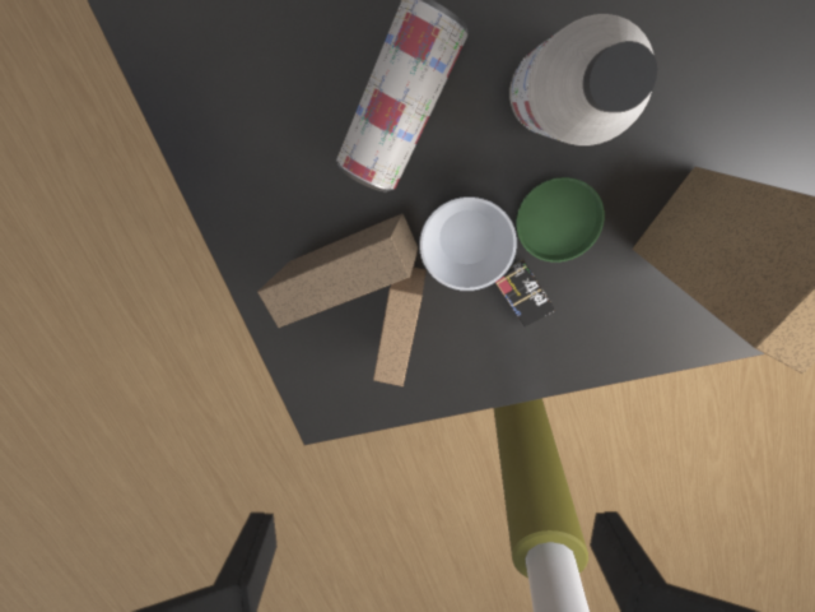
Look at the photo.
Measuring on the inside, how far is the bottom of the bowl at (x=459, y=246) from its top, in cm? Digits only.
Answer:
2.6
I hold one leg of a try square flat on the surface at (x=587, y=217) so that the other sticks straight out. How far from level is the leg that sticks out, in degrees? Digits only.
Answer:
90
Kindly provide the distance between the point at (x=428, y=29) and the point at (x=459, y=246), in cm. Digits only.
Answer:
17.7
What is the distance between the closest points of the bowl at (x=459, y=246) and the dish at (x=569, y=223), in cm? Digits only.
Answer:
0.8
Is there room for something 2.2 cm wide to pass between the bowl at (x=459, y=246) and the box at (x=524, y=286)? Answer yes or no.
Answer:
no
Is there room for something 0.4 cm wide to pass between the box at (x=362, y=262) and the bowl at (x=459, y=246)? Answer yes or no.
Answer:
yes
